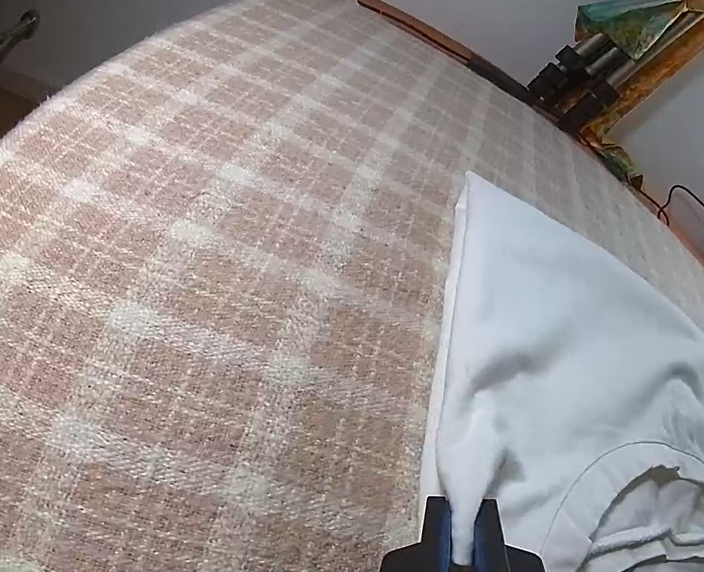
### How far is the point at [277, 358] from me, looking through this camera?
I'd say 15 cm.

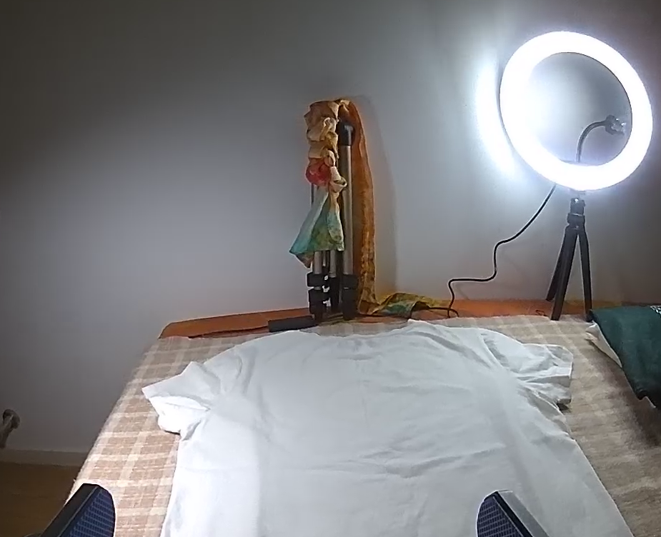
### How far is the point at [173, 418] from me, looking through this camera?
I'd say 47 cm.

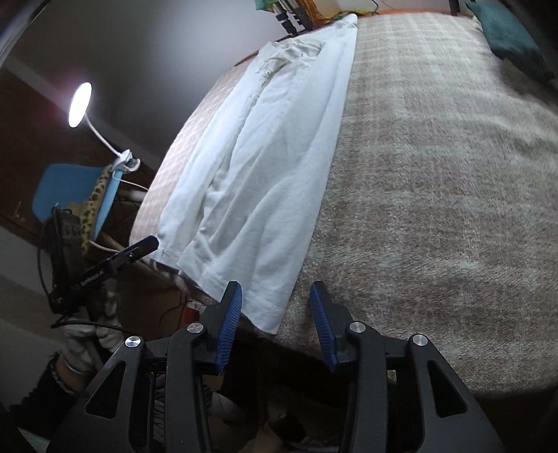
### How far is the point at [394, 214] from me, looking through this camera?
I'd say 11 cm.

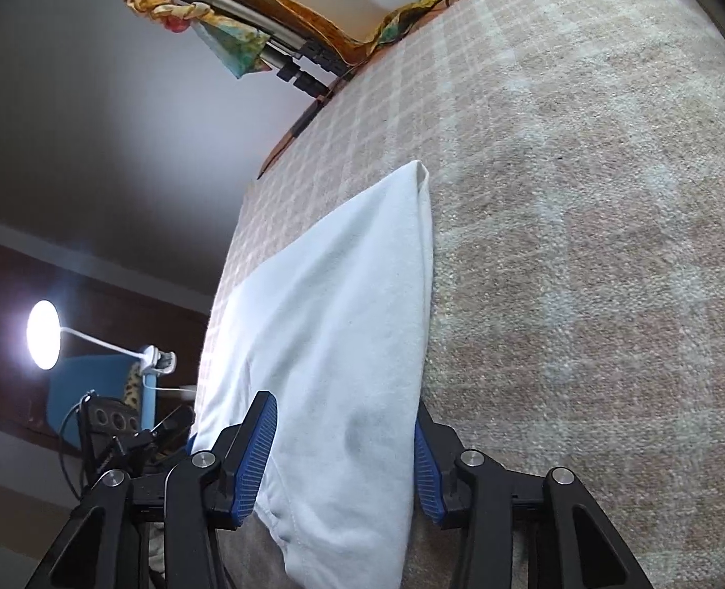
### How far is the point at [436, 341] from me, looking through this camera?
I'd say 12 cm.

